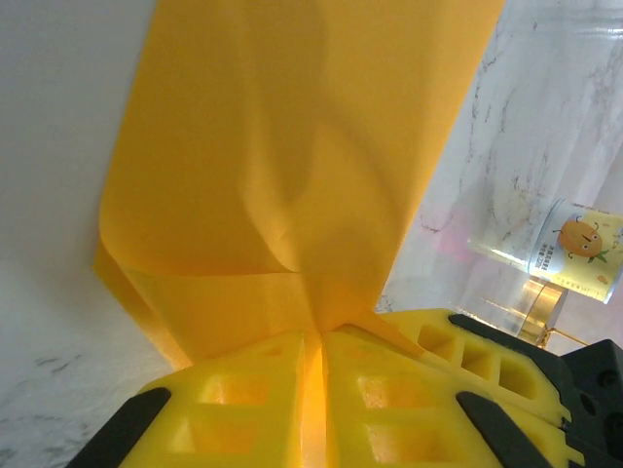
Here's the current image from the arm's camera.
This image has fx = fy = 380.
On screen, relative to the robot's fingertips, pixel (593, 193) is higher.
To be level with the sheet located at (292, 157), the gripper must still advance 1.1 centimeters.
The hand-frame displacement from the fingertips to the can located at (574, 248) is 21.2 centimeters right, 9.1 centimeters down and 19.8 centimeters forward.
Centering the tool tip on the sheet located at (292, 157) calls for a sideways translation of 0.5 centimeters left.
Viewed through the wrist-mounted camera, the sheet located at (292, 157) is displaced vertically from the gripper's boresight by 4.6 centimeters up.
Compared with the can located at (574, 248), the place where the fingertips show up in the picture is lower.
